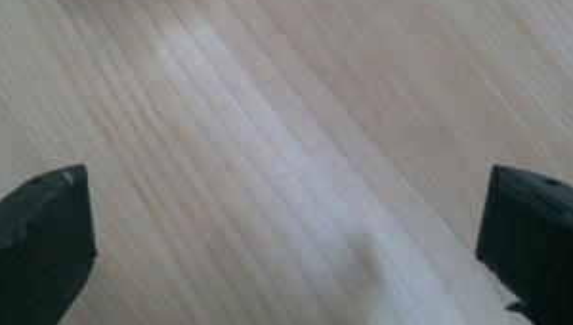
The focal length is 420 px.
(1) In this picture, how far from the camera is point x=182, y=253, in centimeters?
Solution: ~13.1 cm
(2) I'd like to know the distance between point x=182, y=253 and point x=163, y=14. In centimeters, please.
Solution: ~9.1 cm
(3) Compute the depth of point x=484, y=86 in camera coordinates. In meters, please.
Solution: ~0.162 m
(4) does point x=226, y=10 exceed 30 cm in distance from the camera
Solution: nope
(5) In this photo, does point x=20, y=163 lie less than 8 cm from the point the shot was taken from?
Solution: nope
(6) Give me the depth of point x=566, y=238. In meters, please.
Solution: ~0.072 m
